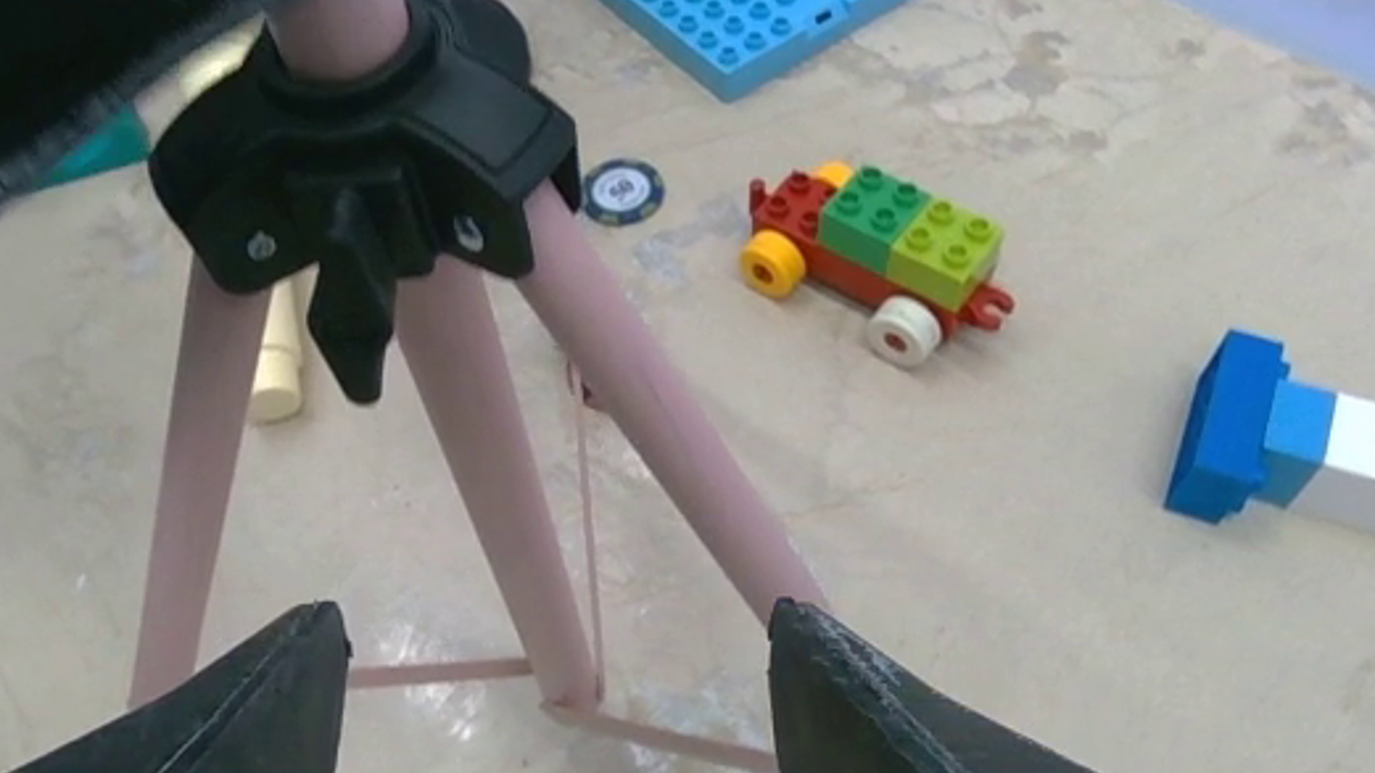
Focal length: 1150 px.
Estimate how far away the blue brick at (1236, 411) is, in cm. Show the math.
Physical span ≈ 6.9 cm
Edges: (1206, 518), (1258, 338)
Span in the image = √((1258 − 1206)² + (518 − 338)²) = 187 px
Depth = focal length × physical span ÷ span in the image = 1150 × 6.9 ÷ 187 = 42.4 cm
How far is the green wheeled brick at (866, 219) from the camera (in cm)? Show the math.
Physical span ≈ 3.7 cm
Edges: (843, 258), (893, 177)
Span in the image = √((893 − 843)² + (258 − 177)²) = 95 px
Depth = focal length × physical span ÷ span in the image = 1150 × 3.7 ÷ 95 = 44.8 cm
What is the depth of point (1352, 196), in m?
0.48
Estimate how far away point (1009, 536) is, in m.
0.42
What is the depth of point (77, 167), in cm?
58.3
